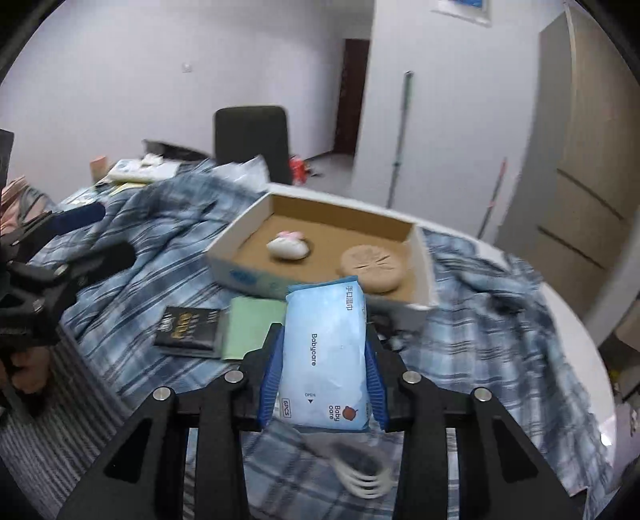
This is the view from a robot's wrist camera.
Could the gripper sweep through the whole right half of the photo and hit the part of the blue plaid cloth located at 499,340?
Yes
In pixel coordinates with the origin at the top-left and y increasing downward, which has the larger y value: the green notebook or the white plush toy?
The green notebook
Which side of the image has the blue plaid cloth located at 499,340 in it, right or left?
Right
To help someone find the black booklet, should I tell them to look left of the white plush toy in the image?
Yes
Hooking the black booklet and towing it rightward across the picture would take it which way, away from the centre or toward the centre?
Toward the centre
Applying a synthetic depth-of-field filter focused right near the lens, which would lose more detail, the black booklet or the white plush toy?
The white plush toy
